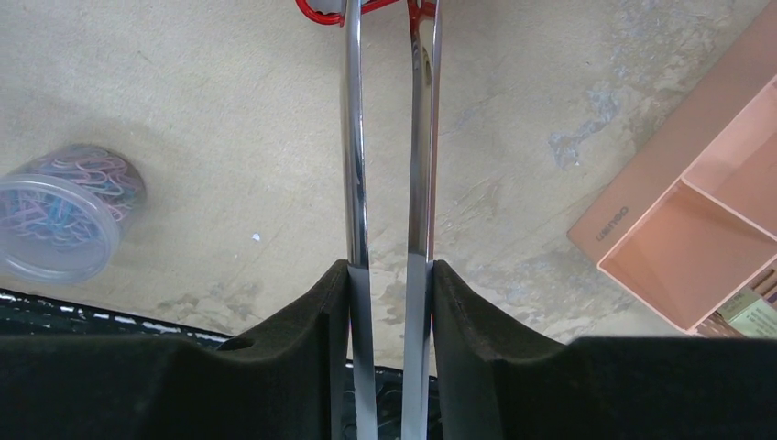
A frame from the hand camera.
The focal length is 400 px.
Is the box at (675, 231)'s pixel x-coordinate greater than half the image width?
yes

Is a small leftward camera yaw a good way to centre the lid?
yes

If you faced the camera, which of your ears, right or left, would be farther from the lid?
left

